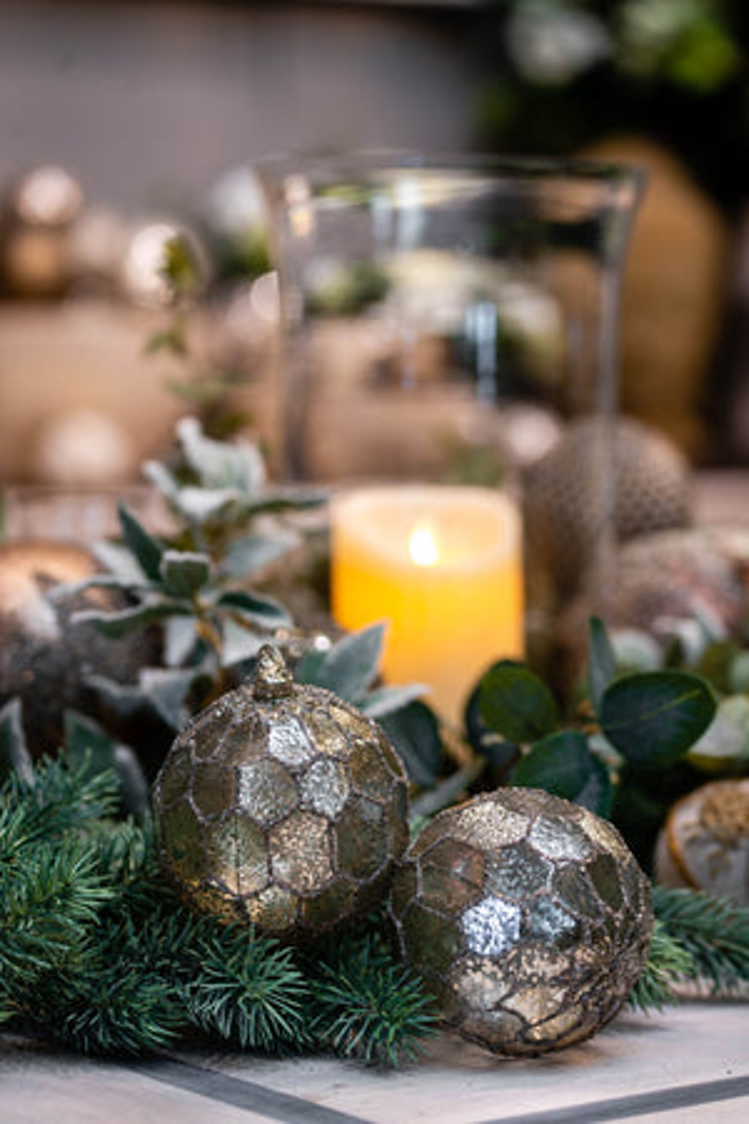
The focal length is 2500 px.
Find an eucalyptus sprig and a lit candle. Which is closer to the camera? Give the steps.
Eucalyptus sprig: pixel (592, 733), depth ~ 83.6 cm
Lit candle: pixel (430, 583), depth ~ 100.0 cm
Compare the depths: 83.6 < 100.0
Answer: eucalyptus sprig
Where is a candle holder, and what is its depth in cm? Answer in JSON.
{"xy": [455, 328], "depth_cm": 110.4}
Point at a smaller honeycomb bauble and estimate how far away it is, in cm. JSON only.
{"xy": [280, 808], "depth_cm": 70.6}
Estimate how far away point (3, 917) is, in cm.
71.4
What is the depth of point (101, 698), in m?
0.863
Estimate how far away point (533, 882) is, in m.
0.700
